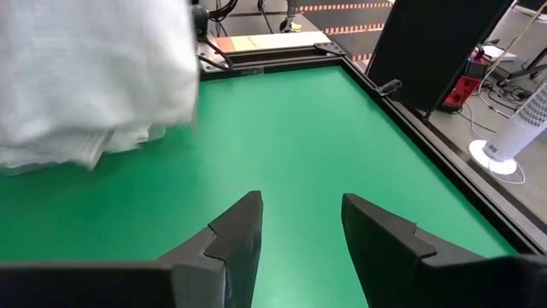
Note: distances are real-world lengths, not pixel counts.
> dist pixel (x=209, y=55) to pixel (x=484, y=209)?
1.9 ft
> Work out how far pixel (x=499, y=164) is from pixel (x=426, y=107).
1.9 ft
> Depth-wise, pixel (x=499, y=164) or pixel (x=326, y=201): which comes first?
Pixel (x=326, y=201)
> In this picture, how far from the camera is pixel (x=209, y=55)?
1.9 ft
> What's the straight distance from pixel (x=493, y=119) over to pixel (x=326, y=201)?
7.7 ft
